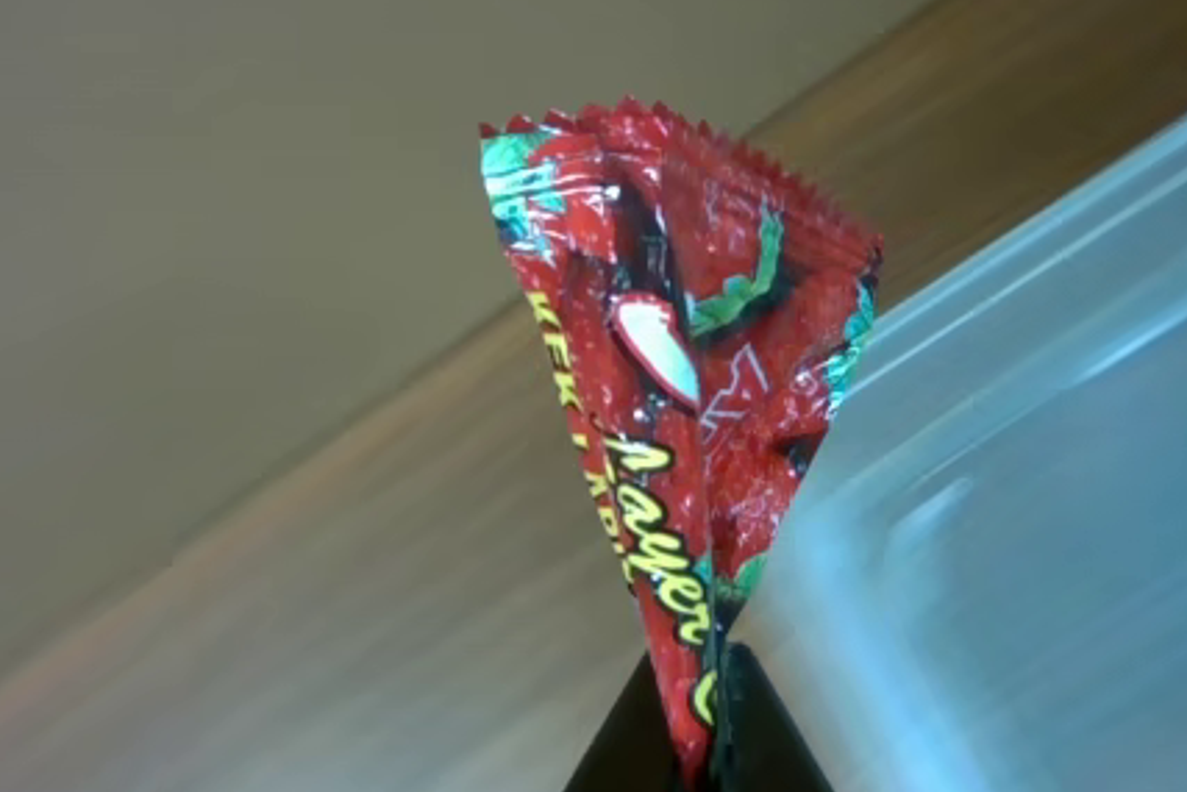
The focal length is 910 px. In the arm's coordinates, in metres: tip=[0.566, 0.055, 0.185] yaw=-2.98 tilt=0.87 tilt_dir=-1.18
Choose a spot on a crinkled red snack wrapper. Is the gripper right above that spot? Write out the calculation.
Crinkled red snack wrapper: pixel (682, 357)
Where the gripper would land: (866, 722)
Gap right in the image ≈ 0.009 m (measured in the arm's xy plane; from this camera angle, the point appears left of the landing spot)
Gap up in the image ≈ 0.021 m
Image right, in the arm's axes = (cos(yaw), sin(yaw)) = (cos(-2.98), sin(-2.98)) = (-0.987, -0.161)
Image up, in the arm's axes = (-sin(yaw), cos(yaw)) = (0.161, -0.987)
Move = gap right · image right + gap up · image up = 0.009 · (-0.987, -0.161) + 0.021 · (0.161, -0.987) = (-0.006, -0.022) m
Goal = tip + move = (0.566, 0.055) + (-0.006, -0.022) = (0.560, 0.033) m
Distance to move = √((-0.006)² + (-0.022)²) = 0.023 m
Lined up (within 0.02 m)? 0.023 ≥ 0.02, so no
